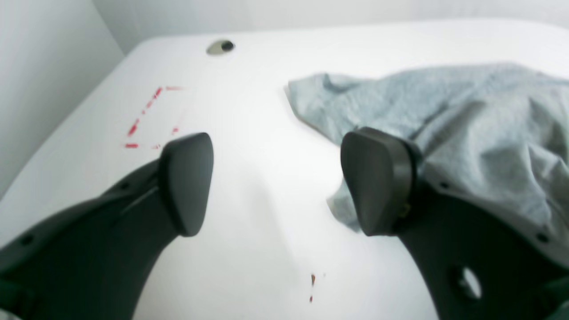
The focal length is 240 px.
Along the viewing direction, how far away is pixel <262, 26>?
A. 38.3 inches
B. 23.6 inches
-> B
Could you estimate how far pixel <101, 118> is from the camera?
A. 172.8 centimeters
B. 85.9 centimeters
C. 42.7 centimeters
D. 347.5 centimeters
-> C
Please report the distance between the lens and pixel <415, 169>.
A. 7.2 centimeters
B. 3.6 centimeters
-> A
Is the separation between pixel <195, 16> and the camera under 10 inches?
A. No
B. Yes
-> A
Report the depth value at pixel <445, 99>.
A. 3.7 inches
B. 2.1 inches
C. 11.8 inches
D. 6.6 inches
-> C
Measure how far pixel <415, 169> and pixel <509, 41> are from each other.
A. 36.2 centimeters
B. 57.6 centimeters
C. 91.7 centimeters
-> B
